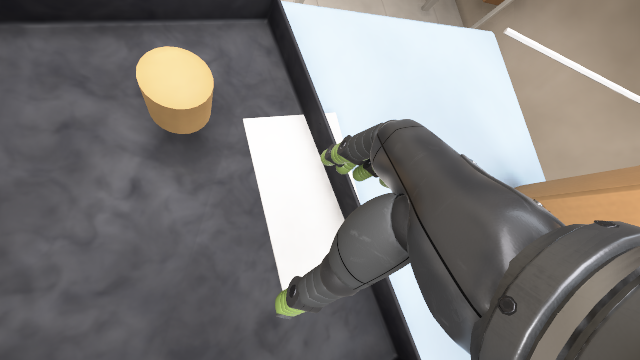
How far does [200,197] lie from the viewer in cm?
29.2

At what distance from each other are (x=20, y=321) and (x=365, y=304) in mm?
342

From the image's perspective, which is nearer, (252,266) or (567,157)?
(252,266)

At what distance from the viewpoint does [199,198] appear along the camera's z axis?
0.29 meters

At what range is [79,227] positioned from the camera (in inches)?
9.59

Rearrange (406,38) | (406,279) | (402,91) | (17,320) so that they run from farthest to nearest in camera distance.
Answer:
(406,38), (402,91), (406,279), (17,320)

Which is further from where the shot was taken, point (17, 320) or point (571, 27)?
point (571, 27)

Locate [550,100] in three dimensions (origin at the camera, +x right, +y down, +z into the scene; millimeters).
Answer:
(1465, -505, 1651)

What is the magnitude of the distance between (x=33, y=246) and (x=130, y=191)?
83 millimetres

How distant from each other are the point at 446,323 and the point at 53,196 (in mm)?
329

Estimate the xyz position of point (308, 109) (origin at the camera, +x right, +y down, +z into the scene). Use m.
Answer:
(-0.016, -0.097, 0.356)

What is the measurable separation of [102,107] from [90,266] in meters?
0.16

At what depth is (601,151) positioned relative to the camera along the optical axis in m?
1.49

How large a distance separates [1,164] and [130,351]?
203 millimetres

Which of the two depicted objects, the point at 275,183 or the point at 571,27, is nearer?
the point at 275,183

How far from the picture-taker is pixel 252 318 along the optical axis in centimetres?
28.9

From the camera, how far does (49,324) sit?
0.730ft

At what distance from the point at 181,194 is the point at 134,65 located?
155mm

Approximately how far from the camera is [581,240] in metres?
0.06

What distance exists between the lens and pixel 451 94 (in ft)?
1.76

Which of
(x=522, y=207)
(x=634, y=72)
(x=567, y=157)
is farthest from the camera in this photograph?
(x=567, y=157)

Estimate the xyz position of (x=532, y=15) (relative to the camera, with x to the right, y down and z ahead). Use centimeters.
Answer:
(135.4, -104.8, 165.5)

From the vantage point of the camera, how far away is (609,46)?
1.40 meters
